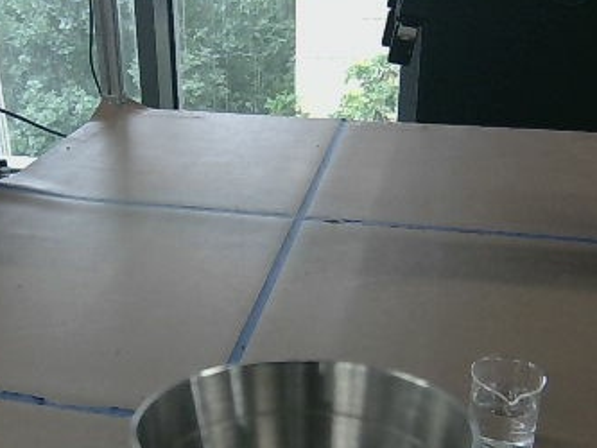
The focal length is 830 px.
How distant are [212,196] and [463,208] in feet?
1.003

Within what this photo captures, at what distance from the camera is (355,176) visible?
1.111m

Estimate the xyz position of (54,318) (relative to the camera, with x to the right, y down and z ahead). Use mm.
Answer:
(-227, 87, 758)

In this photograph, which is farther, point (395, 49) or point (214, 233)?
point (214, 233)

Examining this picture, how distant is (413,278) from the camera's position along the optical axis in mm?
845

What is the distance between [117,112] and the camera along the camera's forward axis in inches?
53.73

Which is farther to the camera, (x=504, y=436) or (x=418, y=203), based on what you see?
(x=418, y=203)

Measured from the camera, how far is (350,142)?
1246 mm

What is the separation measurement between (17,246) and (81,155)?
0.314 m

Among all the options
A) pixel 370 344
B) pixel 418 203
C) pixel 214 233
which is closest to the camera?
pixel 370 344

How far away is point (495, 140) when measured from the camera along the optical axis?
1256 millimetres

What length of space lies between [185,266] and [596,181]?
1.832ft

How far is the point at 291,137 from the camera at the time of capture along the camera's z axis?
49.82 inches

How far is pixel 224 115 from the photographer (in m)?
1.373

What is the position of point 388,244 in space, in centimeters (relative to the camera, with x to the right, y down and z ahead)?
(9.7, 2.3, 91.9)

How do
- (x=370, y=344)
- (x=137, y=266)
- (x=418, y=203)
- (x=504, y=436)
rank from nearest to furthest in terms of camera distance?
(x=504, y=436) < (x=370, y=344) < (x=137, y=266) < (x=418, y=203)

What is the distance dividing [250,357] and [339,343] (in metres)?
0.082

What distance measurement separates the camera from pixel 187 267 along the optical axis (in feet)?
2.823

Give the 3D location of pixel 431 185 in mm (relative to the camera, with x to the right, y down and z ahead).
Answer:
(168, -49, 1085)

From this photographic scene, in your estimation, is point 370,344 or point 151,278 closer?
point 370,344

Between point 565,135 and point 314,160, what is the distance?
387 mm

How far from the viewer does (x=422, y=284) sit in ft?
2.746

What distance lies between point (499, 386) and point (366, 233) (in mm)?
355
